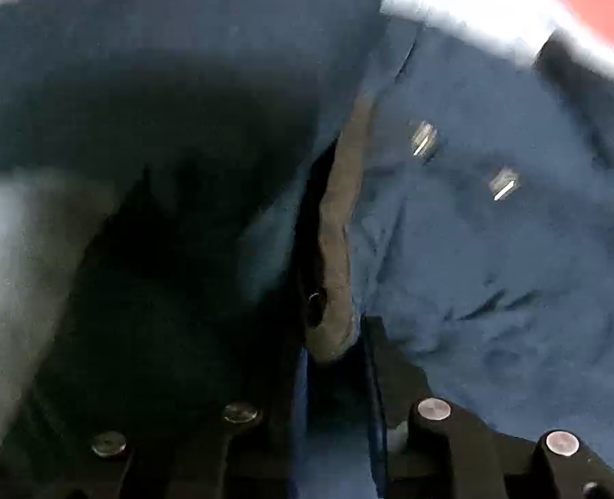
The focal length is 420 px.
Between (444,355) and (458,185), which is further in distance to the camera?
(458,185)

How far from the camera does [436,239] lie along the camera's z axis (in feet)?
0.526

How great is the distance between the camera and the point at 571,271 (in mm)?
175

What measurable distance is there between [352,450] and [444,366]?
47 millimetres

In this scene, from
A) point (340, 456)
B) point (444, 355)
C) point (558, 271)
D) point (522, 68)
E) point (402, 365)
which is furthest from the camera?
point (522, 68)

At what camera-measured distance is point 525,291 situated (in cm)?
16.4

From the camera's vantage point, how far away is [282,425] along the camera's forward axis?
76 mm

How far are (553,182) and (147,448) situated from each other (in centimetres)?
22.8

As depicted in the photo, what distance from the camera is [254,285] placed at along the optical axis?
0.127m

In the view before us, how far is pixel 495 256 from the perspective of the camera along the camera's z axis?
0.166 metres

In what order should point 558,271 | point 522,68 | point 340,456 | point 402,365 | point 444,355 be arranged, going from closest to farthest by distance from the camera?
point 402,365, point 340,456, point 444,355, point 558,271, point 522,68

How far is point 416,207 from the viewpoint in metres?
0.167

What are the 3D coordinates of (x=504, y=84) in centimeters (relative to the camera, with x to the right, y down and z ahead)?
(12.7, -10.6, 23.6)

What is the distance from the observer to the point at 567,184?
20.9 centimetres

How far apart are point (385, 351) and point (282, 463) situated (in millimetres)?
40

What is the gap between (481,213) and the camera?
17.5 centimetres

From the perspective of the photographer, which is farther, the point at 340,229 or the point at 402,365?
the point at 340,229

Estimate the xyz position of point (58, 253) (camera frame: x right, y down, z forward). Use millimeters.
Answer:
(-88, 3, 131)

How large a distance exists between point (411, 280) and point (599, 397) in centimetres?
10.8

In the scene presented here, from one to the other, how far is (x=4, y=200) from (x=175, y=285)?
85 millimetres

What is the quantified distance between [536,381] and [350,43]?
0.147 meters

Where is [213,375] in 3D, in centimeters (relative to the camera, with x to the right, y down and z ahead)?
(-2.7, 3.6, 11.5)

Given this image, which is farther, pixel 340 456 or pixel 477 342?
pixel 477 342
